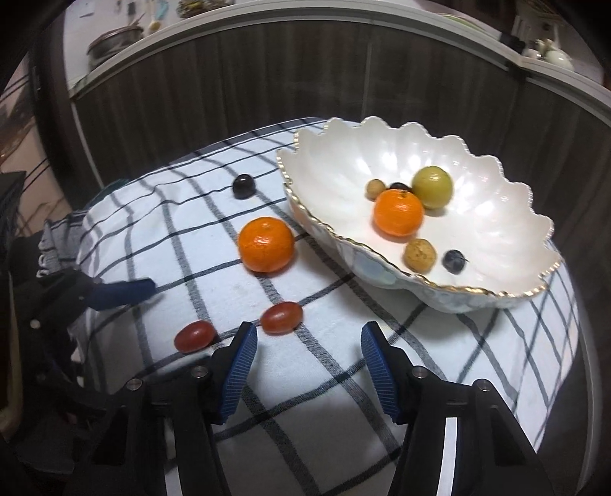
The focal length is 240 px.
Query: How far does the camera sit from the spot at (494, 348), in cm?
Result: 13.2 cm
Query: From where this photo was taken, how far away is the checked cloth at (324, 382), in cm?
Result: 12.9 cm
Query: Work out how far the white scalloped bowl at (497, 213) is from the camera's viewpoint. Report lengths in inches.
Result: 8.1 in
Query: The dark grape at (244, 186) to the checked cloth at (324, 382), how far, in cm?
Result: 20.5 cm
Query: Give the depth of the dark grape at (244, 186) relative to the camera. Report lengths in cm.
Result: 23.8 cm
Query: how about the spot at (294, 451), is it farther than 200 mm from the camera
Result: no
